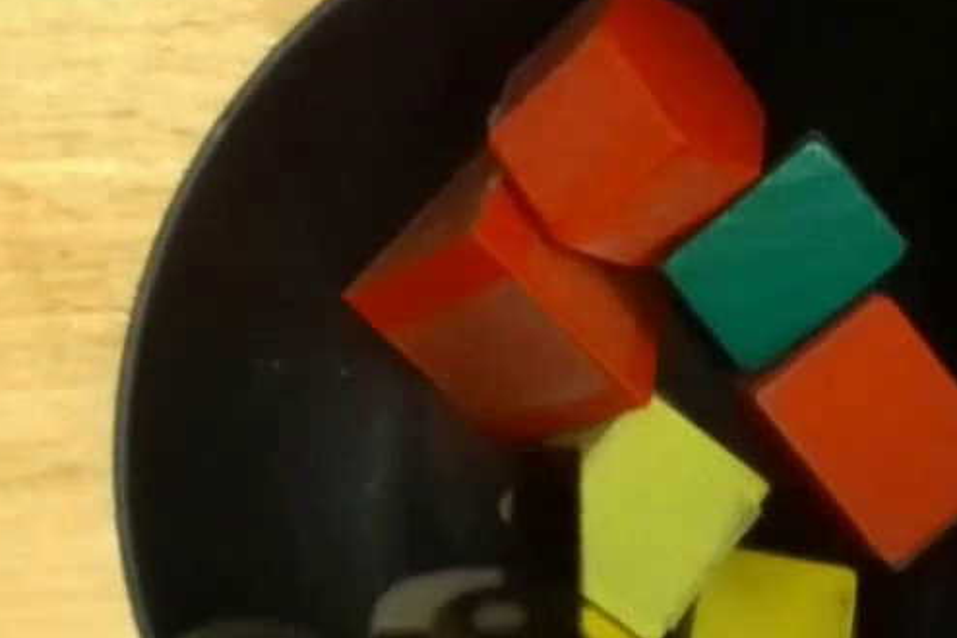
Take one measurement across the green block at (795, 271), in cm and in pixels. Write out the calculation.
True size ≈ 2.4 cm
Edge pixels: (737, 200), (833, 317)
Size in pixels = sqrt((833 - 737)^2 + (317 - 200)^2) = 151 px
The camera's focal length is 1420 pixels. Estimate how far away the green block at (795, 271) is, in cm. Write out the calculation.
Distance = focal length * true size / size in pixels = 1420 * 2.4 / 151 = 22.6 cm
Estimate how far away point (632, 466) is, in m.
0.224
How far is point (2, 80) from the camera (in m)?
0.255
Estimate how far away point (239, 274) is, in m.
0.204
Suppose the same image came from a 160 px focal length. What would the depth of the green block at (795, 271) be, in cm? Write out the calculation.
Distance = focal length * true size / size in pixels = 160 * 2.4 / 151 = 2.5 cm
